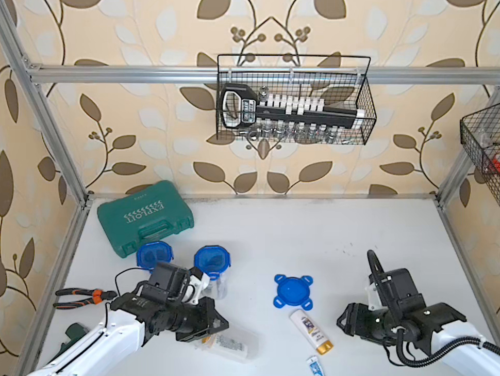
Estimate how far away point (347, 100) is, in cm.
99.8
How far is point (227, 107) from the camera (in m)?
0.869
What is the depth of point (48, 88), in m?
0.996
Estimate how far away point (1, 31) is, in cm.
85.0
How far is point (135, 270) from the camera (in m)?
0.789
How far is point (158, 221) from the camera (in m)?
1.120
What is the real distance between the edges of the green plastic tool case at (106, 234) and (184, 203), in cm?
24.8
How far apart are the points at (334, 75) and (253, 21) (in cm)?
22.9
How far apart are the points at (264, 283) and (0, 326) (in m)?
0.641
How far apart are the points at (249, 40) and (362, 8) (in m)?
0.258
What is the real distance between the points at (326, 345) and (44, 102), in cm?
95.7
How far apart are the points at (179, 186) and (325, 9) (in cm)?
65.7
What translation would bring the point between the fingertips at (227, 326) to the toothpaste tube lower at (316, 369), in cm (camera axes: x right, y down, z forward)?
20.5, 11.0, 4.8
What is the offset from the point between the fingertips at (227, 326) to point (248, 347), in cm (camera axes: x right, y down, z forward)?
4.9, 6.7, 6.9
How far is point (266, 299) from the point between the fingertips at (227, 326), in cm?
19.5
